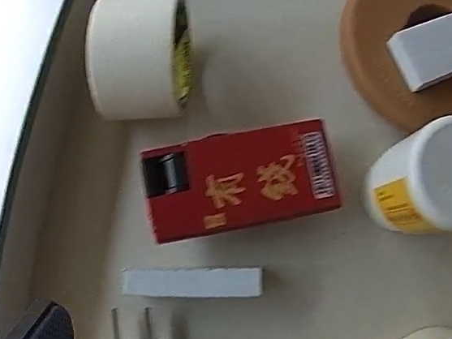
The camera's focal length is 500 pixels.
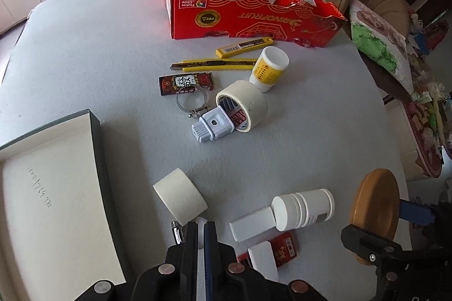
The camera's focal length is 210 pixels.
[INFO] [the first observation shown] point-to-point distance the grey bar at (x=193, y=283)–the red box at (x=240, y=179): 3.9 cm
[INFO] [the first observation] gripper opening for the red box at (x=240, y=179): 3.3 cm
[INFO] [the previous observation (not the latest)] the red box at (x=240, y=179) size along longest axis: 6.5 cm
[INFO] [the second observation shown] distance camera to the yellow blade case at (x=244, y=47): 24.3 cm
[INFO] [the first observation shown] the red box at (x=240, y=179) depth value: 16.7 cm
